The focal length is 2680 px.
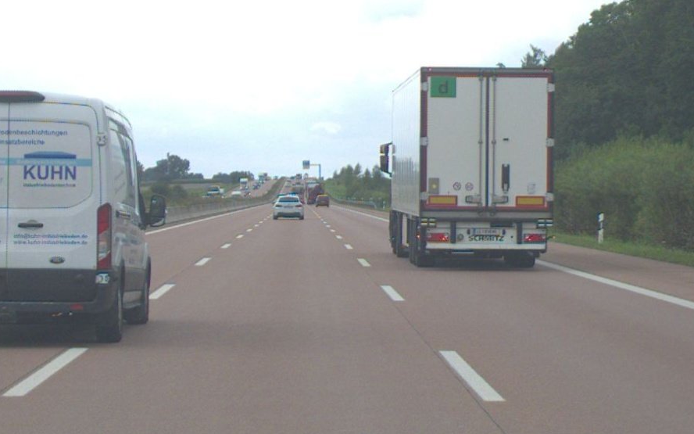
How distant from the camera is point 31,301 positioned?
920 inches

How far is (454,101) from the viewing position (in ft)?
167

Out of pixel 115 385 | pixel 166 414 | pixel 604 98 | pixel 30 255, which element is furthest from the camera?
pixel 604 98

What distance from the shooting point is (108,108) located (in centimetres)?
2372

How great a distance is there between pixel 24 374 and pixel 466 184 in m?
29.8

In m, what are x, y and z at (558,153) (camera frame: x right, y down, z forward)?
(4.01, -1.18, 50.80)

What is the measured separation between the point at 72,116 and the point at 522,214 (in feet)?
91.3

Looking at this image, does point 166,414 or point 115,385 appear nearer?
point 166,414

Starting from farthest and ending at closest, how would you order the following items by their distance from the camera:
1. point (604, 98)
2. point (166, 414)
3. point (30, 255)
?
point (604, 98)
point (30, 255)
point (166, 414)

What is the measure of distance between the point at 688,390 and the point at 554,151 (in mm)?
30765

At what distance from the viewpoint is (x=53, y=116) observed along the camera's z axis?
77.1ft

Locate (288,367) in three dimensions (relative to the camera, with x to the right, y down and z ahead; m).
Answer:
(-0.49, 1.27, 22.69)

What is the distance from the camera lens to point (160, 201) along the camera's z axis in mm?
27926

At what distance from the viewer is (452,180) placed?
1986 inches

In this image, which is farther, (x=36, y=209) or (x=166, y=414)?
(x=36, y=209)

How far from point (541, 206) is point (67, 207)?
27759mm

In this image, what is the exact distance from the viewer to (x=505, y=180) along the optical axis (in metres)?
50.8

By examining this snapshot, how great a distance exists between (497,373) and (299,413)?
4113 millimetres

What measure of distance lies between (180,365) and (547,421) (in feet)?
19.8

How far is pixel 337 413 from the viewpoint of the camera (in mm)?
18199

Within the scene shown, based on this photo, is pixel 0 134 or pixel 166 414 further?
pixel 0 134

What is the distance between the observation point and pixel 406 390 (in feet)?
65.7

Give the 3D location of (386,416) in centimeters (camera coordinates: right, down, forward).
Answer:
(27, 133, 1797)
